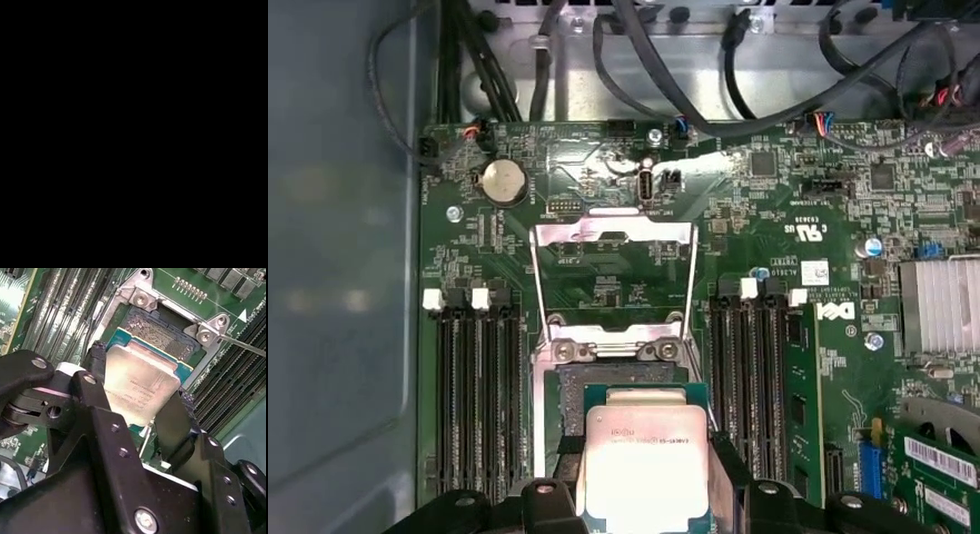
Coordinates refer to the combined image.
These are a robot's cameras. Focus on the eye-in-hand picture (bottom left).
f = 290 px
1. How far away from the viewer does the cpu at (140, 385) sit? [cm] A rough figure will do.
About 15 cm.
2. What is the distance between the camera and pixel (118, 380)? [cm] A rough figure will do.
About 15 cm.
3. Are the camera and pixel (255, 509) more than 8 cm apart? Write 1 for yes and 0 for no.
1
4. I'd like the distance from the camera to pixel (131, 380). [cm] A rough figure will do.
About 15 cm.
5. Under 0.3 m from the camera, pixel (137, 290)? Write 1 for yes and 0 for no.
1
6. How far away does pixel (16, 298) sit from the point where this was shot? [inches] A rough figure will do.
About 7 in.
